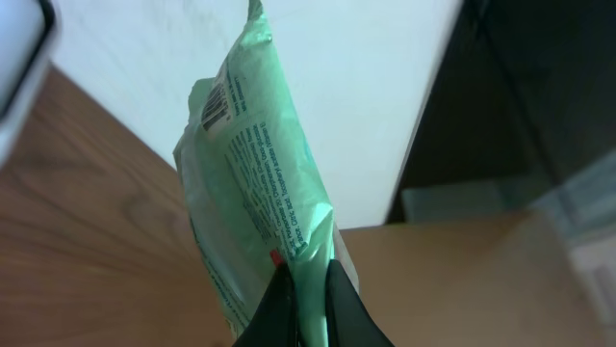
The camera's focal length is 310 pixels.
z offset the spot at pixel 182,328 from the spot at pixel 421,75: 5 in
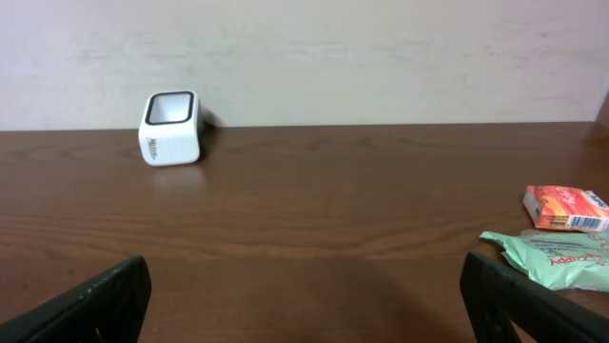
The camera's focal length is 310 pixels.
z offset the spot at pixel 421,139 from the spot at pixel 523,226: 8 in
